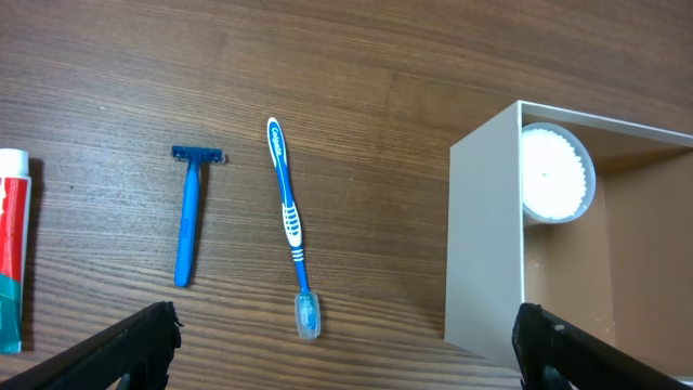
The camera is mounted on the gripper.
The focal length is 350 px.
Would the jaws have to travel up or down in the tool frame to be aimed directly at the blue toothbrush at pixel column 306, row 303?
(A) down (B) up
(A) down
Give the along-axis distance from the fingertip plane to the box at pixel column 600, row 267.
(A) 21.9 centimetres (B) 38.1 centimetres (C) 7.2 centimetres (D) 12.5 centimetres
(A) 21.9 centimetres
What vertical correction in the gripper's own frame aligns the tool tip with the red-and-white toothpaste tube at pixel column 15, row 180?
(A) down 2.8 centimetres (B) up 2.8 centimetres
(A) down 2.8 centimetres
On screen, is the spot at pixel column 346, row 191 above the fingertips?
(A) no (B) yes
(B) yes
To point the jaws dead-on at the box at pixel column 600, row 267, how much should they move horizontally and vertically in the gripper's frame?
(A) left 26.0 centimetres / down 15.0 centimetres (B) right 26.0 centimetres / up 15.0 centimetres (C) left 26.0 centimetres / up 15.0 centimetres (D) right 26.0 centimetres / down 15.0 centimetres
(D) right 26.0 centimetres / down 15.0 centimetres
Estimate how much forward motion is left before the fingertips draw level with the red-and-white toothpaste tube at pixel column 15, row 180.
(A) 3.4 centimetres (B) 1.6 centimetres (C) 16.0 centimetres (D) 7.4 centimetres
(C) 16.0 centimetres
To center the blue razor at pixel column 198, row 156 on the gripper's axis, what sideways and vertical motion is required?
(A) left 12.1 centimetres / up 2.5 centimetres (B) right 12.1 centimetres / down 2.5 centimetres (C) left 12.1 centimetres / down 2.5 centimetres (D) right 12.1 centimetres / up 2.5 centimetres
(C) left 12.1 centimetres / down 2.5 centimetres
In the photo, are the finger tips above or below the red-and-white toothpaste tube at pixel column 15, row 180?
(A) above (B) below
(B) below
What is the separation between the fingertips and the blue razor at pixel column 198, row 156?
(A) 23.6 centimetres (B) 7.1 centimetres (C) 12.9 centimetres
(A) 23.6 centimetres
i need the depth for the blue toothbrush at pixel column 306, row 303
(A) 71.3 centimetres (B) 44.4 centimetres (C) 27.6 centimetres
(C) 27.6 centimetres
